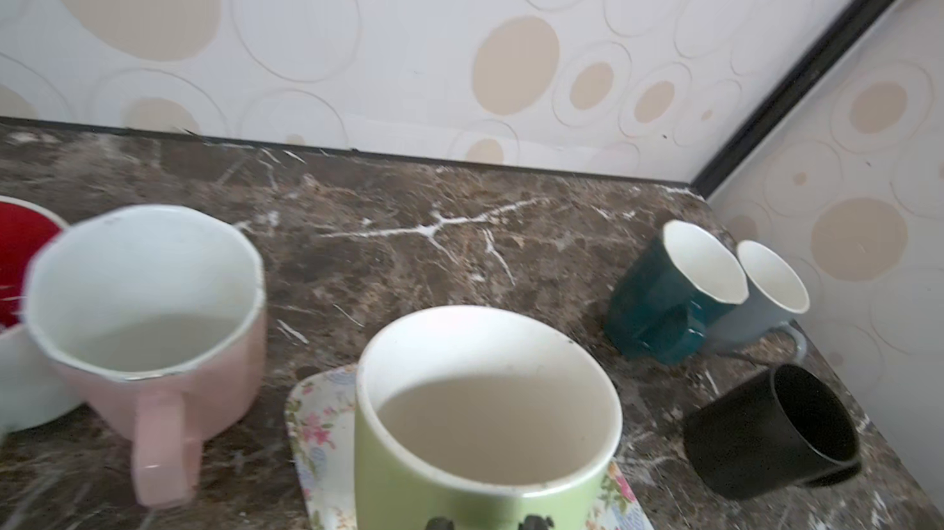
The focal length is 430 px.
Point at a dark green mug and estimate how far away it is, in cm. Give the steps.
Position in the image: (682, 286)
Edges: (633, 263), (706, 329)
Apparent size = √((706 − 633)² + (329 − 263)²) = 98 px
Actual size ≈ 7.8 cm
Depth = focal length × actual size ÷ apparent size = 430 × 7.8 ÷ 98 = 34.2 cm
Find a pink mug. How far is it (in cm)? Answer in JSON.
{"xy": [144, 294], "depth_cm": 21.6}
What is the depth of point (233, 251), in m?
0.211
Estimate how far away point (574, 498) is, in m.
0.109
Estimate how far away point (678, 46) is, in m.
0.523
